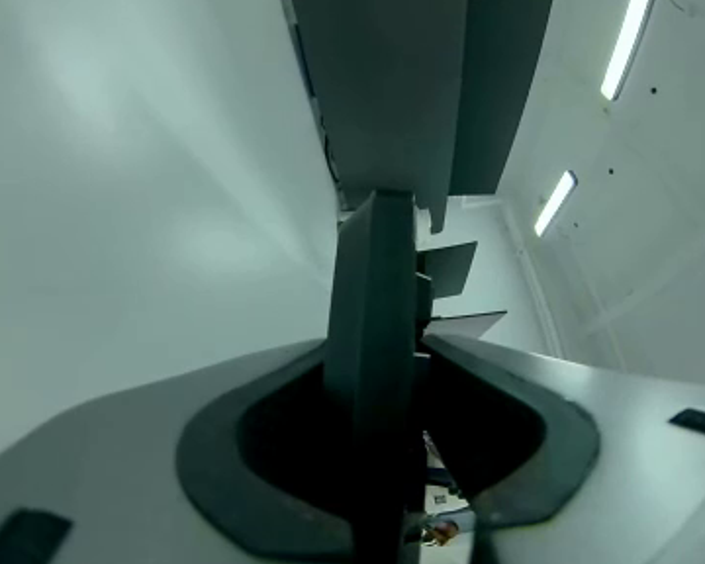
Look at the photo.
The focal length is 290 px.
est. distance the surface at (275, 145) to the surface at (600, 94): 3784 mm.
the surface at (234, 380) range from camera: 82 mm.
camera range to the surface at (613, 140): 2281 mm.
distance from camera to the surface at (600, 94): 2140 mm.
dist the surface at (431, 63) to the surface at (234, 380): 463 mm.
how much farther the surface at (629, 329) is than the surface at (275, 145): 2545 mm.
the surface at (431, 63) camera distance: 348 mm.
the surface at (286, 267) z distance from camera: 322 mm.
